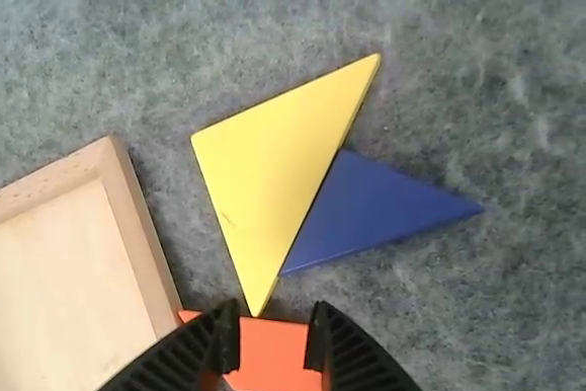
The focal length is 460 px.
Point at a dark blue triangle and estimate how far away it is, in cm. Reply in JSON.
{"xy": [373, 207], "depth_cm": 14.7}
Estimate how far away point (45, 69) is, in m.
0.189
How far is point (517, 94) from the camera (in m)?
0.141
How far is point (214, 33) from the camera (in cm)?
16.8
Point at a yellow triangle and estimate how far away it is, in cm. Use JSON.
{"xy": [277, 182], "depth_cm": 15.6}
